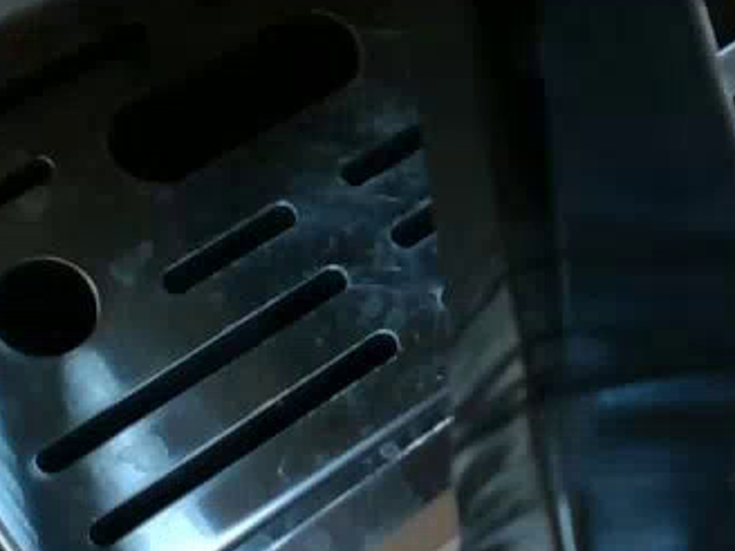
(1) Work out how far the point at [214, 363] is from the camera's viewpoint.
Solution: approximately 239 mm
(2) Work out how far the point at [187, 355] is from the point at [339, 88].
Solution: approximately 65 mm
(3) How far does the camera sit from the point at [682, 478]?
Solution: approximately 90 mm
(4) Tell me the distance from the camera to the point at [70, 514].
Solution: approximately 221 mm
